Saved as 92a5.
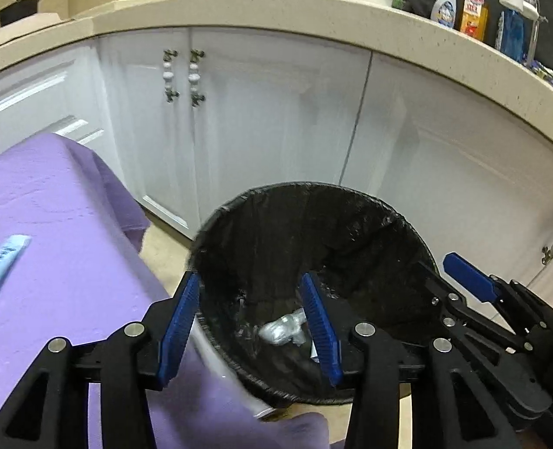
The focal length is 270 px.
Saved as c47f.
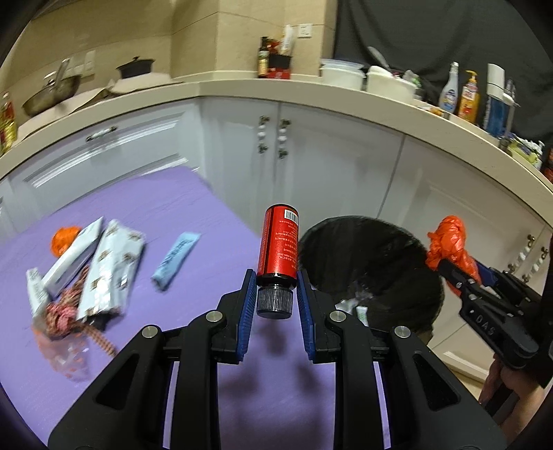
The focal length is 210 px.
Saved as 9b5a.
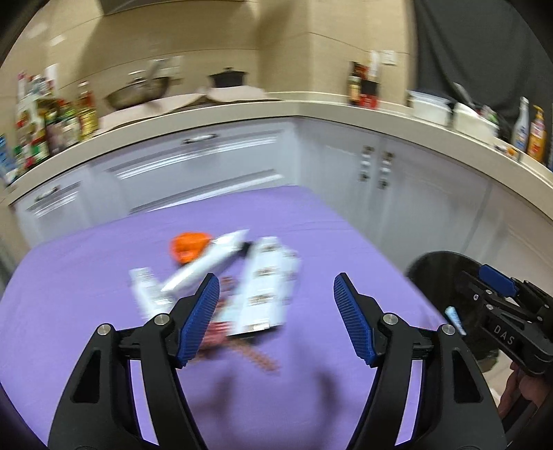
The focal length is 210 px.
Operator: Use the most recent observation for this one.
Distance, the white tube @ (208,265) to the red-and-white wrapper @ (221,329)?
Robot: 9.1 centimetres
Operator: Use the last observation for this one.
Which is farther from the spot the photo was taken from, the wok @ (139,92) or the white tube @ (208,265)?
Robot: the wok
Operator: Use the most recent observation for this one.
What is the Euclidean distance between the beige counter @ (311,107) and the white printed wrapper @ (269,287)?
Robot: 72.9 centimetres
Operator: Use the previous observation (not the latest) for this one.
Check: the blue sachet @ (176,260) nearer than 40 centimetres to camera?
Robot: yes
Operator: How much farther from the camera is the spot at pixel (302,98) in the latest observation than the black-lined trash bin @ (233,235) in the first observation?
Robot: 55.3 centimetres
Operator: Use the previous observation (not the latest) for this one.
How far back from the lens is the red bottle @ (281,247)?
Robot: 12.4 centimetres
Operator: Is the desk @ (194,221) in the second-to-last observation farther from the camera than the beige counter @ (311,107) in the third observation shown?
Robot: no
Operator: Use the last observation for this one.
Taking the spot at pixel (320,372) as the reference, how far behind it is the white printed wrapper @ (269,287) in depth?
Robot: 4.3 centimetres
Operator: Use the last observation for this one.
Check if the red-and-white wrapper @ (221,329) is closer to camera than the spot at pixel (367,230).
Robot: yes
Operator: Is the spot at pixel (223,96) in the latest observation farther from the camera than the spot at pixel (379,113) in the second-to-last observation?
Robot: yes
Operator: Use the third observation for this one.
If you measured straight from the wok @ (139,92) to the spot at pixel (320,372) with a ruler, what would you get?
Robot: 94.3 centimetres
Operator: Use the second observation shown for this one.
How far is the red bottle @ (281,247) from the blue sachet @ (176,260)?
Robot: 12.9 centimetres
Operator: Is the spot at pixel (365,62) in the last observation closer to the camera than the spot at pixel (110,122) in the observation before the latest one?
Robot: no
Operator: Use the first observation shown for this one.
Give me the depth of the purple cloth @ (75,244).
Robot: 15.5 centimetres
